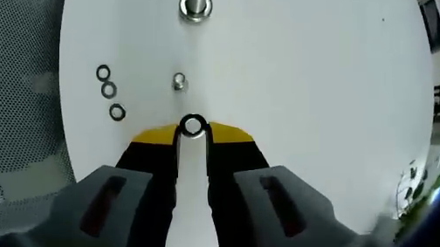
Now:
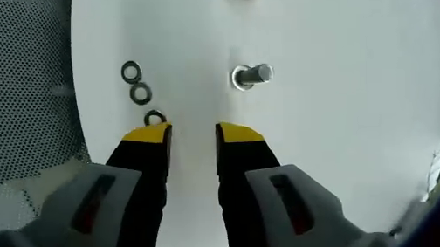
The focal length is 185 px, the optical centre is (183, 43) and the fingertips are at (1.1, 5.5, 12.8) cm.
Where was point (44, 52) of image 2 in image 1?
[34, 44]
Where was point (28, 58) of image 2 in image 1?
[20, 48]
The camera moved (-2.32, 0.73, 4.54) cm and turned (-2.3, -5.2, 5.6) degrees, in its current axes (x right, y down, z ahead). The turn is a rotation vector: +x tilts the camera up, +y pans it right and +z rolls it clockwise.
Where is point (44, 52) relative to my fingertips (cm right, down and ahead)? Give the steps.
In image 1: (34, 44)
Lens distortion: too large to triangulate
Depth ≈ 16.5 cm
Right of the camera ≈ -15.7 cm
Down from the camera ≈ 1.0 cm
Offset = (right, down, depth) − fingertips = (-15.7, 1.0, 16.5) − (1.1, 5.5, 12.8) = (-16.8, -4.5, 3.7) cm
Between the fingers? no
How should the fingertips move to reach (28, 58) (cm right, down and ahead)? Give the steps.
In image 1: (20, 48)
Lens distortion: too large to triangulate
Depth ≈ 14.7 cm
Right of the camera ≈ -16.7 cm
Down from the camera ≈ 1.6 cm
Offset = (right, down, depth) − fingertips = (-16.7, 1.6, 14.7) − (1.1, 5.5, 12.8) = (-17.8, -3.9, 1.9) cm
Between the fingers? no
